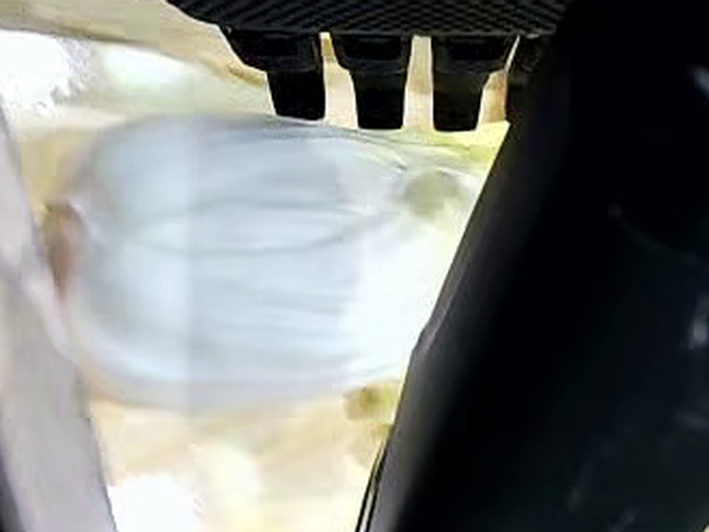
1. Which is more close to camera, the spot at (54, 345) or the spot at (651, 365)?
spot at (651, 365)
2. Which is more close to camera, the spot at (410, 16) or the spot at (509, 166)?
spot at (509, 166)
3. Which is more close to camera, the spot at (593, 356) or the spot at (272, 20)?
spot at (593, 356)
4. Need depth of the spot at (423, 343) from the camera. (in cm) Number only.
6.2
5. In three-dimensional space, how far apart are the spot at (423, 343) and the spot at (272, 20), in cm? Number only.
4.5
